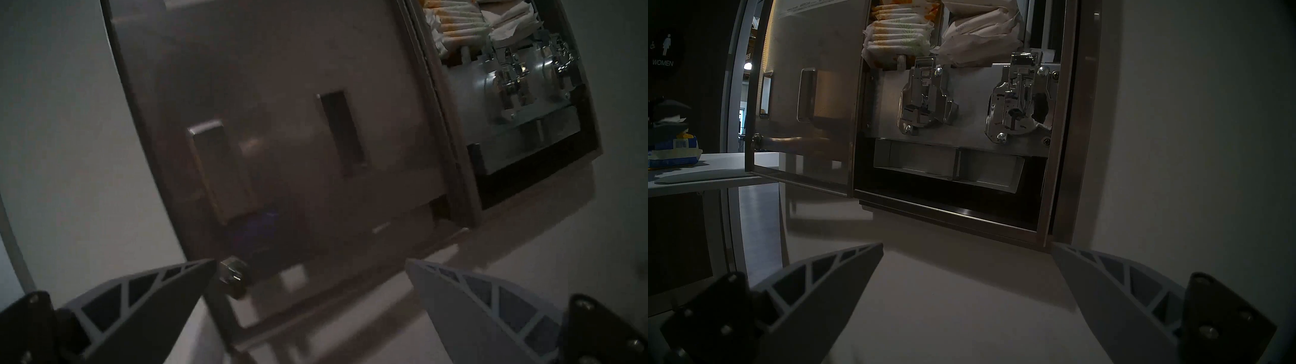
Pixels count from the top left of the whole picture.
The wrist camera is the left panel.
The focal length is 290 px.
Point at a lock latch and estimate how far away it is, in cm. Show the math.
Position in the image: (233, 276)
Edges: (227, 257), (243, 297)
Span in pixels = √((243 - 227)² + (297 - 257)²) = 43 px
Real span ≈ 3.9 cm
Depth = focal length · real span / span in pixels = 290 · 3.9 / 43 = 26.3 cm
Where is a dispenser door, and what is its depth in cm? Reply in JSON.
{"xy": [278, 52], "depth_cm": 27.1}
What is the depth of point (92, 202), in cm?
48.6
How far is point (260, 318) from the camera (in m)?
0.273
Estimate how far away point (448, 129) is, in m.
0.321
